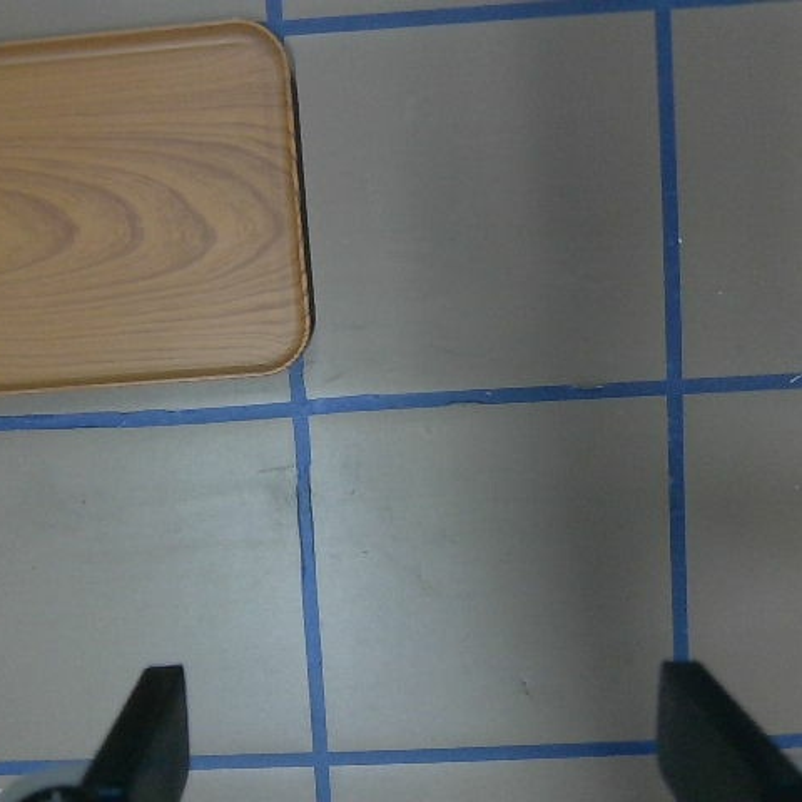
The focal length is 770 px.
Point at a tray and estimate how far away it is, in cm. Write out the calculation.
Position in the image: (60, 213)
Endpoints: (48, 40), (79, 385)
Apparent size = √((79 − 48)² + (385 − 40)²) = 346 px
True size ≈ 22.1 cm
Distance = focal length × true size / apparent size = 770 × 22.1 / 346 = 49.2 cm
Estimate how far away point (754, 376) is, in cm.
49.4
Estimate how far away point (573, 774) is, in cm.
51.7
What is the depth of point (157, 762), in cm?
12.6
